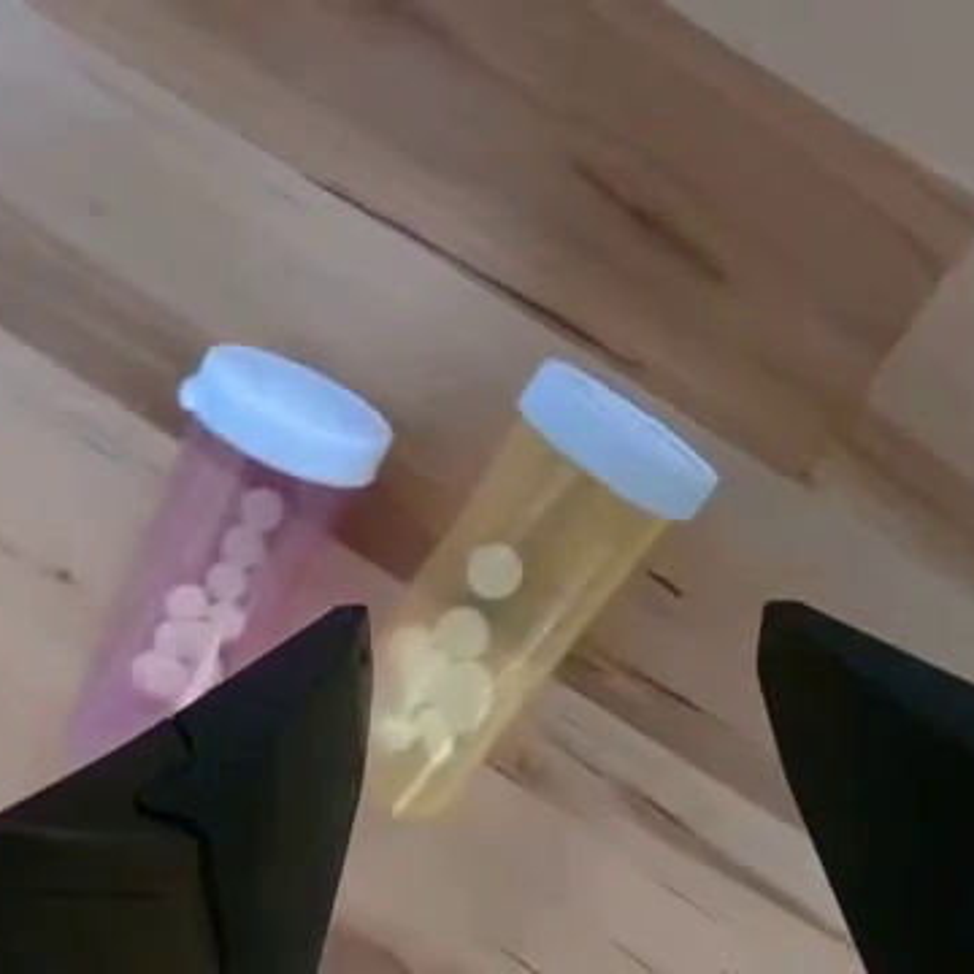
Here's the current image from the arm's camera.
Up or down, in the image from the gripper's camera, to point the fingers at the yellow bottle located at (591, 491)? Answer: up
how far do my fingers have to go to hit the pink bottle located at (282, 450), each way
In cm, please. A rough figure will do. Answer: left by 4 centimetres, up by 2 centimetres, forward by 1 centimetre
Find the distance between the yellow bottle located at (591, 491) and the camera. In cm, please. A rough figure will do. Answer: 12 centimetres
